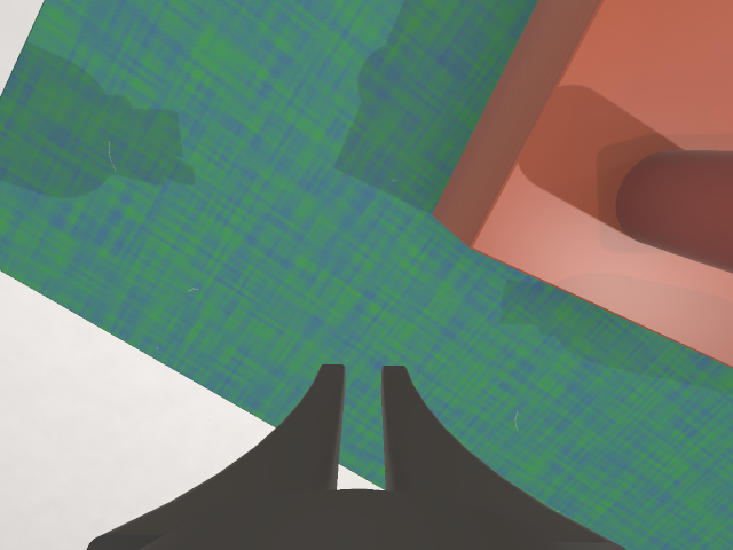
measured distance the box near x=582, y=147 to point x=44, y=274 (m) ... 0.307
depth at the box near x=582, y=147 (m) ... 0.167
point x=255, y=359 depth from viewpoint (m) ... 0.290
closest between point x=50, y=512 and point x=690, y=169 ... point x=690, y=169
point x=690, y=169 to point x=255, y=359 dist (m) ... 0.251
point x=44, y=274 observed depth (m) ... 0.270
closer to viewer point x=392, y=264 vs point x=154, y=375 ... point x=392, y=264
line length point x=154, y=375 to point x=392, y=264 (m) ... 1.094
